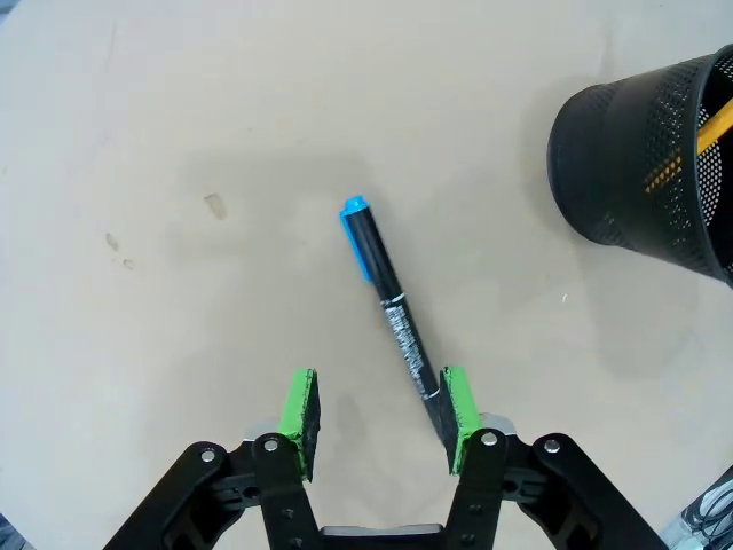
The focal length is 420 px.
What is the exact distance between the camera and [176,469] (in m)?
0.09

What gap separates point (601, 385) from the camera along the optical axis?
20.4 centimetres

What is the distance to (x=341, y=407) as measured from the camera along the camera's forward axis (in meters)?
0.20

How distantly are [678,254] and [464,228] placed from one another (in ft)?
0.31

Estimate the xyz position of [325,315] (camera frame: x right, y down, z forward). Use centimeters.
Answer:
(-1.8, 1.6, 18.9)

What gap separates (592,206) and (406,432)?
14.2 centimetres

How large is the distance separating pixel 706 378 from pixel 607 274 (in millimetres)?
131

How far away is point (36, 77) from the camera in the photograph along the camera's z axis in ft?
0.50

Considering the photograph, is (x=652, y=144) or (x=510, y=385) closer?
(x=652, y=144)

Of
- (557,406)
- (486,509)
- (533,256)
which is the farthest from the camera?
(557,406)

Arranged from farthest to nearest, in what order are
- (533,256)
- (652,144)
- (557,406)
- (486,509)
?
(557,406) → (533,256) → (652,144) → (486,509)

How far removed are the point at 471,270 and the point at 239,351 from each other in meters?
0.12

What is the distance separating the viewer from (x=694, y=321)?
0.20 metres

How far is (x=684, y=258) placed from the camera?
0.11 meters

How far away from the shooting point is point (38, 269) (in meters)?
0.18

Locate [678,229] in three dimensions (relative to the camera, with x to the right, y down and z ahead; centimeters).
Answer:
(9.6, -1.6, 10.1)

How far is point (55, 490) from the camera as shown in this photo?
0.705ft

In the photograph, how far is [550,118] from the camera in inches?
6.69

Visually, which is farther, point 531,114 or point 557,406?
point 557,406

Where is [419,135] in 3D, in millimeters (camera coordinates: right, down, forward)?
(23, -63, 171)

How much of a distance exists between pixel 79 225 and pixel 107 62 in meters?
0.08

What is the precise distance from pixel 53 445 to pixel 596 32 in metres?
0.40

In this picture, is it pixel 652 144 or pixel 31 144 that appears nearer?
pixel 652 144
